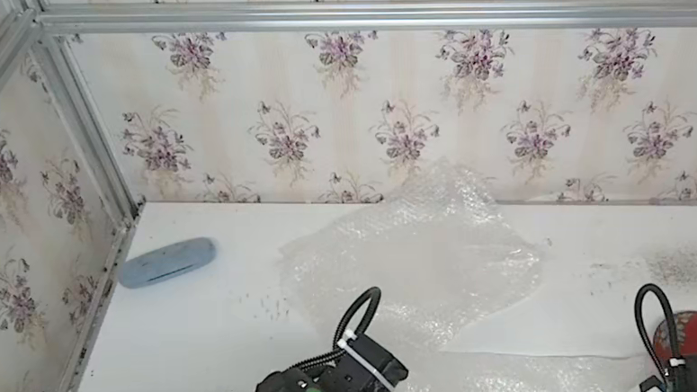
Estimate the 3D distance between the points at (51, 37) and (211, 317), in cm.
47.7
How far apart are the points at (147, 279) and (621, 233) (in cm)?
83.2
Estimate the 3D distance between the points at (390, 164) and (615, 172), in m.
0.421
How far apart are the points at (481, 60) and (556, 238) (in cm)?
33.9
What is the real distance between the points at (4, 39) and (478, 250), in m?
0.753
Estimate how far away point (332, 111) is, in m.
1.115
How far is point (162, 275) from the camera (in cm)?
109.4
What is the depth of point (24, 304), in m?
0.964
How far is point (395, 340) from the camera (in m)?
1.023
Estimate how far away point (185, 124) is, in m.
1.131
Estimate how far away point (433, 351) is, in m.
1.024
